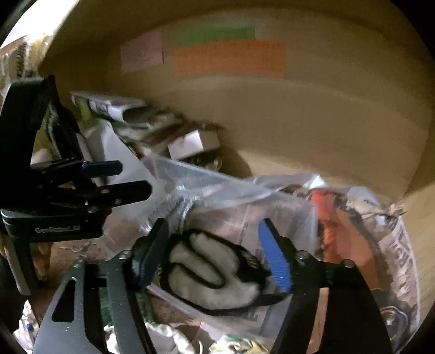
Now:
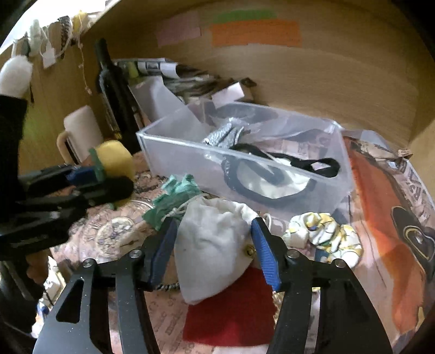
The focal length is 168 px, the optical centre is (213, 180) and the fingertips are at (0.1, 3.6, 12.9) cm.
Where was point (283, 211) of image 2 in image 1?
[219, 322]
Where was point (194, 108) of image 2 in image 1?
[147, 161]
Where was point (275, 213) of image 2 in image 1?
[210, 323]
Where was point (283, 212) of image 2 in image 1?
[218, 323]
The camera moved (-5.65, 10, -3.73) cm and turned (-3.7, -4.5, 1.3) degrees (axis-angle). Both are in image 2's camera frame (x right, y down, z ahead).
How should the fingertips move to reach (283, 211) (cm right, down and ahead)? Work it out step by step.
Match in image 1: (219, 322)
Lens distortion: too large to triangulate
Depth: about 16.8 cm
Right of the camera: about 7.6 cm
Down from the camera: about 3.3 cm
From the fingertips = (right, down, depth) - fingertips = (7.6, 3.3, 16.8) - (0.1, 3.6, 12.9) = (7.5, -0.3, 3.9) cm
Would closing now pinch that exact spot? no
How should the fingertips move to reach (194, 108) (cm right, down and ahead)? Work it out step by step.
Match in image 1: (147, 161)
Lens distortion: too large to triangulate
Depth: about 28.7 cm
Right of the camera: about -3.6 cm
Down from the camera: about -13.2 cm
From the fingertips = (right, down, depth) - fingertips = (-3.6, -13.2, 28.7) - (0.1, 3.6, 12.9) = (-3.7, -16.8, 15.8) cm
Would closing now pinch that exact spot? no
